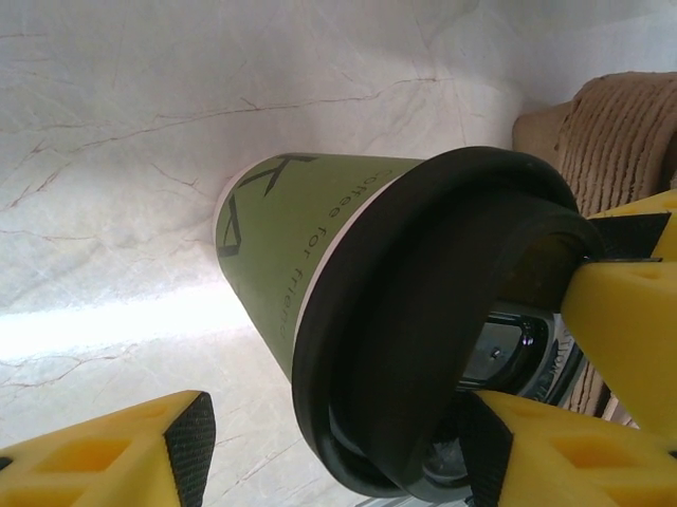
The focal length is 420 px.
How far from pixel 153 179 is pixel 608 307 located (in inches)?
5.70

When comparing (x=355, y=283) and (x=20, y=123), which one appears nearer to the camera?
(x=355, y=283)

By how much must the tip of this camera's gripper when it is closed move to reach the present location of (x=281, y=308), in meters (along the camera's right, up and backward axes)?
(-0.012, 0.023, -0.002)

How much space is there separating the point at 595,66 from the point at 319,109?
21.7cm

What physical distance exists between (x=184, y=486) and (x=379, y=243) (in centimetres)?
5.8

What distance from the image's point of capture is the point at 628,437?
0.220ft

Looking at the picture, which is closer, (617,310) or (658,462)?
(658,462)

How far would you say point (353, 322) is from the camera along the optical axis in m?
0.08

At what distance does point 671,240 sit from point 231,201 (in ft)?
0.45

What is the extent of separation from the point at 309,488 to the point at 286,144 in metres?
0.21

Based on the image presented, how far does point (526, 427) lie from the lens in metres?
0.07

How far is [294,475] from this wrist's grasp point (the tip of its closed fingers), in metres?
0.18

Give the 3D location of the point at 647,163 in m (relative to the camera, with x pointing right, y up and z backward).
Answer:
(0.136, 0.040, -0.177)

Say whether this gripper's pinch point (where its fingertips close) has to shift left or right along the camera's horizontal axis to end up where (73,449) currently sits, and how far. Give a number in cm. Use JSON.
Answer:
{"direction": "left", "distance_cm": 4.3}

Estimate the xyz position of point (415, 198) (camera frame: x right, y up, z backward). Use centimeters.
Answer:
(1.5, 1.0, -7.6)

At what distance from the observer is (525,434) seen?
2.67 inches

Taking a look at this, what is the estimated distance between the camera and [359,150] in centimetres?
19.6

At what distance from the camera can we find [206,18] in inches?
5.66

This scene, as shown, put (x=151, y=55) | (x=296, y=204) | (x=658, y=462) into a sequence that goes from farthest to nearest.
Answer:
(x=151, y=55) > (x=296, y=204) > (x=658, y=462)

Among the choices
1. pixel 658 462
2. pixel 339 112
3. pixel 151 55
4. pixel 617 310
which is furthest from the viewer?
pixel 339 112

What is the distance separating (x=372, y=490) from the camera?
0.299 ft

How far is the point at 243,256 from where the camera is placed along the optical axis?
128mm

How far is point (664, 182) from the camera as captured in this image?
0.18 m

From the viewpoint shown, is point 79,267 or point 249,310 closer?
point 249,310

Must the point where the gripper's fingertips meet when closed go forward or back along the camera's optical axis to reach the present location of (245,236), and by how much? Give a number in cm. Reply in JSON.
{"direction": "forward", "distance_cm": 3.6}

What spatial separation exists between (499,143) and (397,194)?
7.89 inches

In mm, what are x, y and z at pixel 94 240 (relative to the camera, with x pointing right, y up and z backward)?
(-85, 5, -147)
